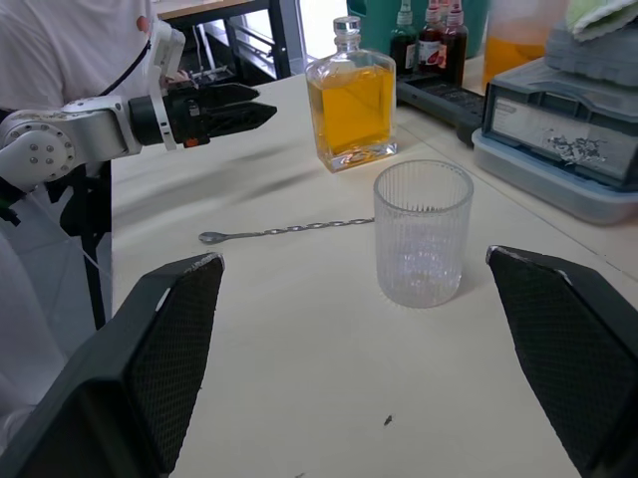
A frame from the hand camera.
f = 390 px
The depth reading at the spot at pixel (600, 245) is 33.0 cm.
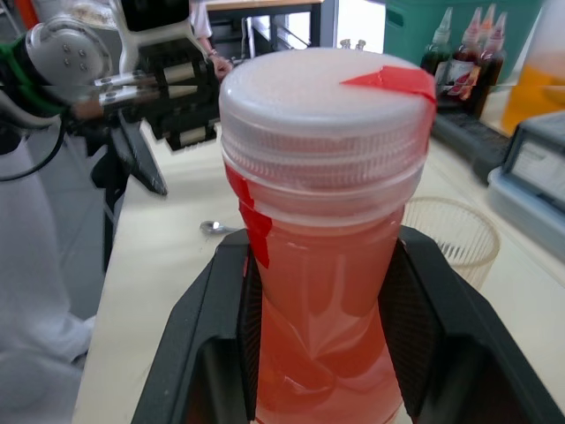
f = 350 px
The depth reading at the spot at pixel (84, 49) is 26.0 cm.
